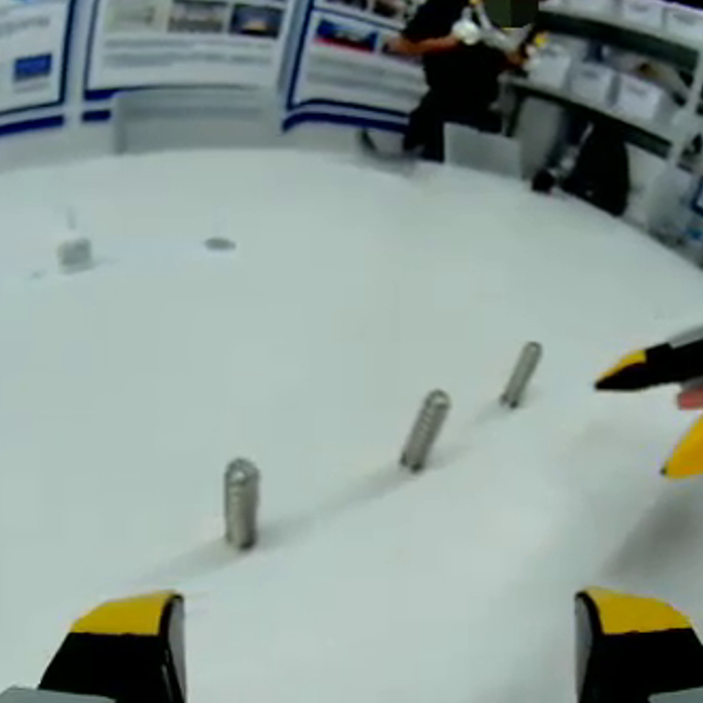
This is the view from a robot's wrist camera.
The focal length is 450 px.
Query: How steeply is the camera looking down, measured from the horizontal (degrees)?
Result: 34
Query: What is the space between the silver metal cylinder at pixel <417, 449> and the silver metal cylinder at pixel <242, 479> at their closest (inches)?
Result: 4.1
